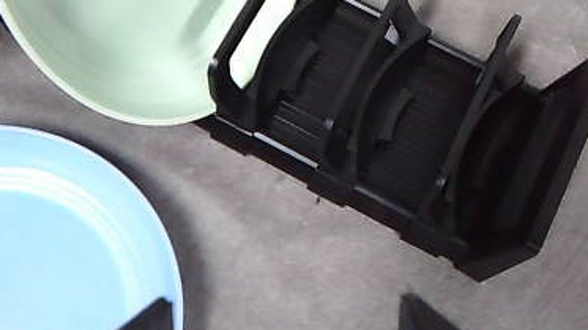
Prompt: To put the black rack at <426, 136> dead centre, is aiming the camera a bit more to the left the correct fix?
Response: No

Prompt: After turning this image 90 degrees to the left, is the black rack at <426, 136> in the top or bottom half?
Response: Top

